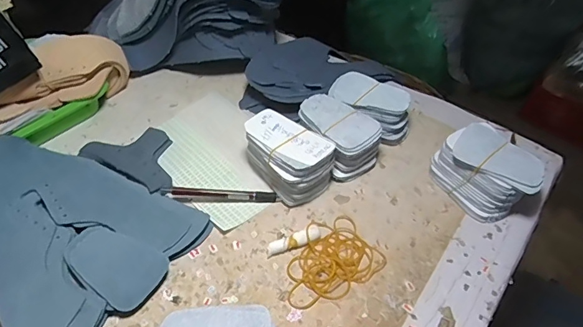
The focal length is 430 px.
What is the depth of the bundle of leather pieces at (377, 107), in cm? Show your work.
Edge pixels: (337, 77), (405, 137)
Actual size: about 12.2 cm
Size in the image = sqrt((405 - 337)^2 + (137 - 77)^2) = 91 px
Distance = focal length * actual size / size in the image = 430 * 12.2 / 91 = 57.6 cm
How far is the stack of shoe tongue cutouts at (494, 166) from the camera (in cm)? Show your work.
Edge pixels: (452, 133), (532, 194)
Actual size: about 11.9 cm
Size in the image = sqrt((532 - 452)^2 + (194 - 133)^2) = 101 px
Distance = focal length * actual size / size in the image = 430 * 11.9 / 101 = 50.7 cm
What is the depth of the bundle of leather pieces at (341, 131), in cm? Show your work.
Edge pixels: (314, 94), (361, 175)
Actual size: about 11.8 cm
Size in the image = sqrt((361 - 314)^2 + (175 - 94)^2) = 94 px
Distance = focal length * actual size / size in the image = 430 * 11.8 / 94 = 54.0 cm
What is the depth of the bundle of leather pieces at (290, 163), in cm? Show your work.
Edge pixels: (256, 114), (324, 191)
Actual size: about 12.3 cm
Size in the image = sqrt((324 - 256)^2 + (191 - 114)^2) = 103 px
Distance = focal length * actual size / size in the image = 430 * 12.3 / 103 = 51.3 cm
